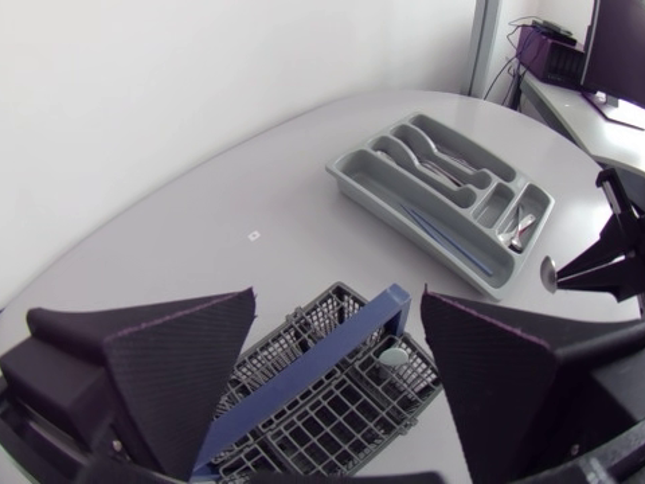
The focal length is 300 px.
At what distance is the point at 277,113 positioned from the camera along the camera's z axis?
703 millimetres

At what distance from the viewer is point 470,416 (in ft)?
0.210

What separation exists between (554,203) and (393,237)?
37.1 cm

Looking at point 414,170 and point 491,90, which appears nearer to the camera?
point 414,170

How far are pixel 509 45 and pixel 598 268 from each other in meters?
1.633

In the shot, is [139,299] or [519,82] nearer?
[139,299]

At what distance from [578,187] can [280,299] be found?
0.692 m

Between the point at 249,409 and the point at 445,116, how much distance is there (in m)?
0.777

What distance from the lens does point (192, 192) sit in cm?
58.3

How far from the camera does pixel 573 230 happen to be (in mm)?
452

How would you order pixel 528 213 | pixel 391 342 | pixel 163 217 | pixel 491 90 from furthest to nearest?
pixel 491 90
pixel 163 217
pixel 528 213
pixel 391 342

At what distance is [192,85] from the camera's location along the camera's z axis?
0.520 meters

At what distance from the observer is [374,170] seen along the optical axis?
0.542 m

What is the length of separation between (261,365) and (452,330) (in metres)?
0.229

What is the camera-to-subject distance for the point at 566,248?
43.1 centimetres

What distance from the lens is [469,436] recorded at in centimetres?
6.3

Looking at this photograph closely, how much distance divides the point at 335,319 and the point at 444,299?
0.222 meters

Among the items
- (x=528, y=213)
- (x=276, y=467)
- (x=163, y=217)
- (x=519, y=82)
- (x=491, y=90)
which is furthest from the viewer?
(x=491, y=90)

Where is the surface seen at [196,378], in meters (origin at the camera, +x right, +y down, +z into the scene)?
(-0.034, 0.037, 0.071)

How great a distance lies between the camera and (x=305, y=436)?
0.219 meters

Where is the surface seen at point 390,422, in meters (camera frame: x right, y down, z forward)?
(0.054, 0.154, 0.221)

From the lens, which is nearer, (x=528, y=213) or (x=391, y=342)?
(x=391, y=342)

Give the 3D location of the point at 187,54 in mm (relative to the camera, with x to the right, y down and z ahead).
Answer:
(-270, -353, 466)
